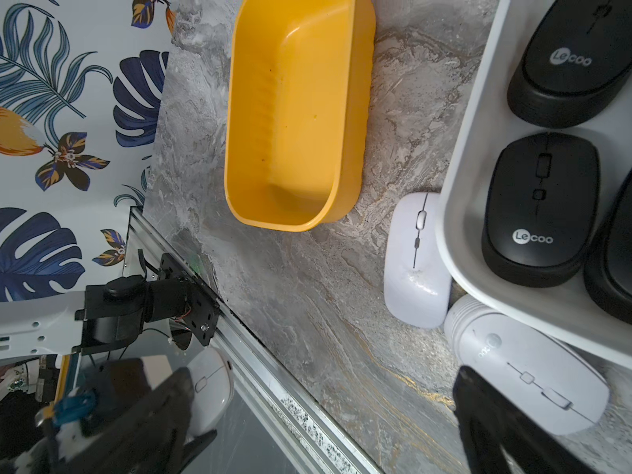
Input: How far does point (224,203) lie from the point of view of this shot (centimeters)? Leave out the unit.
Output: 41.9
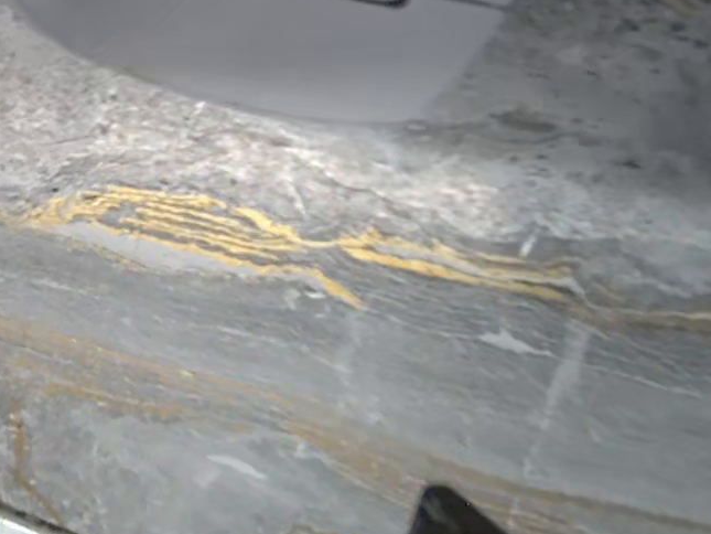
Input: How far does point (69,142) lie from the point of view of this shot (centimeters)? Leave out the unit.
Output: 16.3
